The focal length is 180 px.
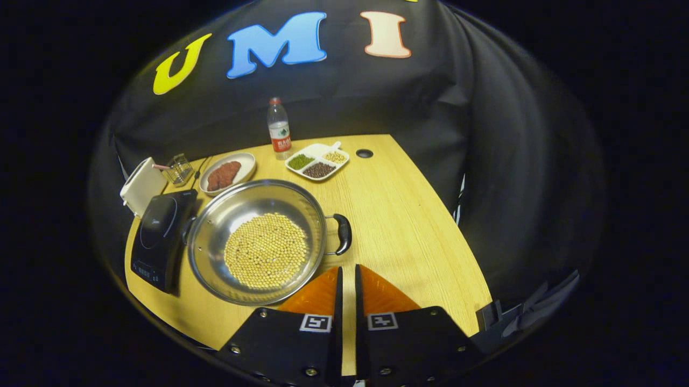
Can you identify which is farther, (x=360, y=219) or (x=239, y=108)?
(x=239, y=108)

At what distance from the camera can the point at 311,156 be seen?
0.52 meters

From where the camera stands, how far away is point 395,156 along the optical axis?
54.1 cm

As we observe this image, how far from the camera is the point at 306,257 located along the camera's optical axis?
279 mm

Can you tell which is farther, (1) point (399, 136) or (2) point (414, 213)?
(1) point (399, 136)

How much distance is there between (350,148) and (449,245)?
460mm

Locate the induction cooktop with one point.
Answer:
[159, 236]

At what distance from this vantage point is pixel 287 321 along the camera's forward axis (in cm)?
6.0

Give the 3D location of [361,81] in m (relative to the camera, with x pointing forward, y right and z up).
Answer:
(0.471, 0.059, 0.461)

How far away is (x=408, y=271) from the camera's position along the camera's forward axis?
10.50 inches

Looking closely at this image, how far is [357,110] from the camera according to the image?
56.7 cm

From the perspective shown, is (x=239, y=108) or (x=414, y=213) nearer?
(x=414, y=213)

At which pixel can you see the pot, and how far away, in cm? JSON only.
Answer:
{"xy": [258, 242], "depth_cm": 29.5}

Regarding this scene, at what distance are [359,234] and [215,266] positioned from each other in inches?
11.72

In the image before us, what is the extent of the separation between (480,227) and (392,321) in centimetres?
73.8

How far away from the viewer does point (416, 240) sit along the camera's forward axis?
1.032 feet

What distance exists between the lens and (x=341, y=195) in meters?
0.41

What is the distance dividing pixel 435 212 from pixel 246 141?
0.72 metres

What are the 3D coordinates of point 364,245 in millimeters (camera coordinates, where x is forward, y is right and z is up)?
(313, 37, -102)
